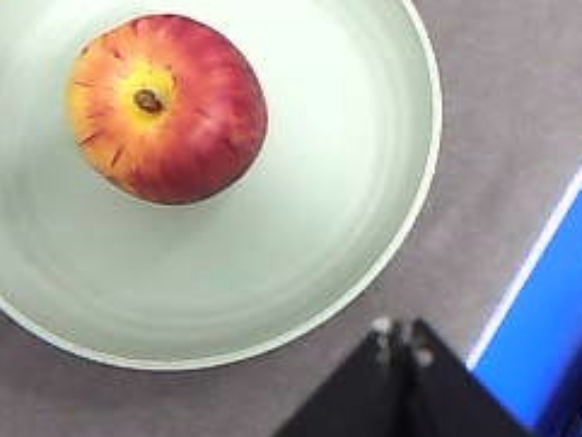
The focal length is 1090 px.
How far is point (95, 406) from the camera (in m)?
0.42
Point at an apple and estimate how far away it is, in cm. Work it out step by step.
Location: (167, 105)
Edges: (123, 23), (209, 196)
Span in pixels = sqrt((209 - 123)^2 + (196 - 23)^2) = 193 px
Physical span: about 7.1 cm
Distance = focal length * physical span / span in pixels = 1090 * 7.1 / 193 = 40.1 cm
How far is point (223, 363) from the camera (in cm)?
40.2
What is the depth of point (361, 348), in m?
0.12
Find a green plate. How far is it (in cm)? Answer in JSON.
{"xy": [119, 278], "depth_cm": 43.2}
